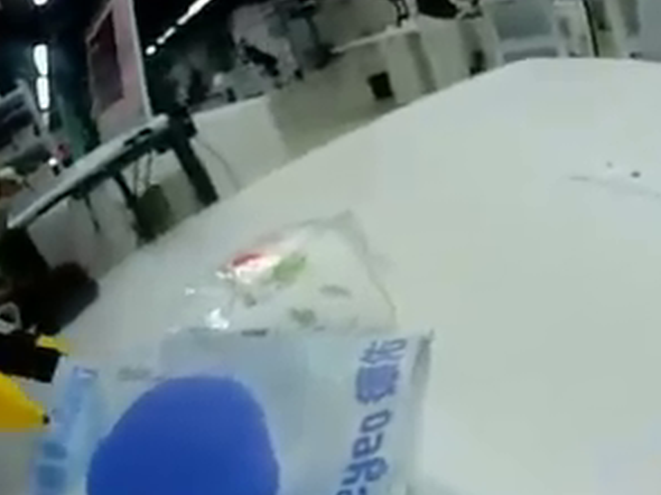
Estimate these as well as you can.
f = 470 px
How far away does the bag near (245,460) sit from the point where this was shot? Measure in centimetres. Approx. 15.4 cm
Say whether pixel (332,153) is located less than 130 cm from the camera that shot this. Yes
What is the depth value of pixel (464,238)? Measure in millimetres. Approx. 351 mm
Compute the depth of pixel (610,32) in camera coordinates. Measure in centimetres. Approx. 289.3 cm
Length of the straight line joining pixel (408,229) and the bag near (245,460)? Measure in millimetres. Approx. 277 mm
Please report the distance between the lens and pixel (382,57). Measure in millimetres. Approx. 4266 mm
